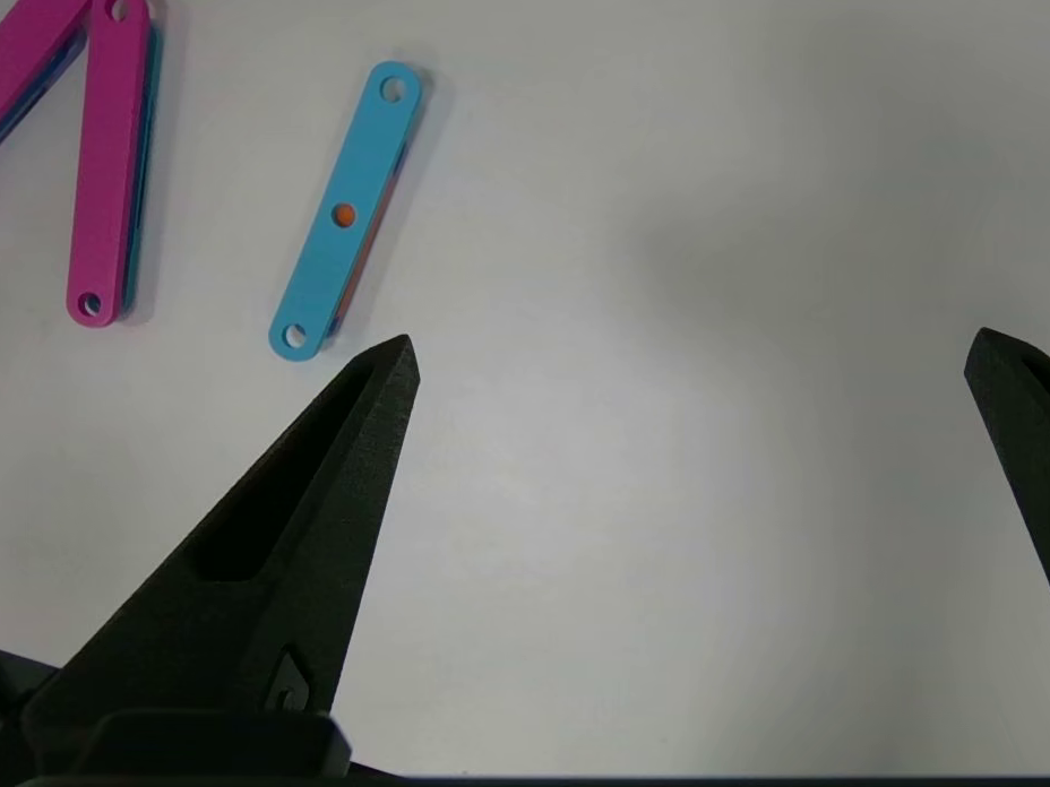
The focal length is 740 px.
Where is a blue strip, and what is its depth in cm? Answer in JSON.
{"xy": [376, 140], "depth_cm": 27.3}
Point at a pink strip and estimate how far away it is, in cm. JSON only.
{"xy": [34, 31], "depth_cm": 27.4}
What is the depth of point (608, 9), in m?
0.276
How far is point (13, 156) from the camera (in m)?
0.292
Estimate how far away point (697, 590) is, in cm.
29.9
